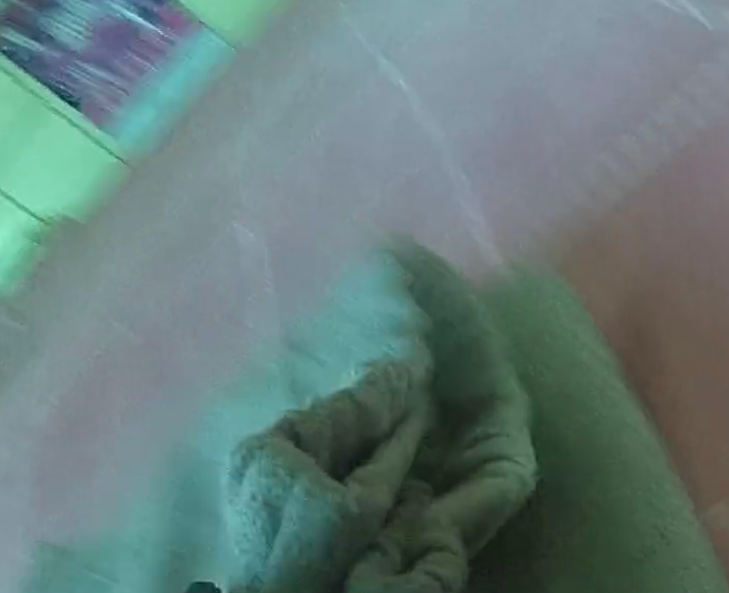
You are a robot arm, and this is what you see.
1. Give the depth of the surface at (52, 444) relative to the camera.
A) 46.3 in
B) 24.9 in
B
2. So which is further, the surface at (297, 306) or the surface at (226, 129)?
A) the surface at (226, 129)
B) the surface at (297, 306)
A
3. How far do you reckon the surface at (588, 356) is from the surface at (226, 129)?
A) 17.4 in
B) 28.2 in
B
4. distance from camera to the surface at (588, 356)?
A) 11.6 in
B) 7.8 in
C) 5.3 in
B
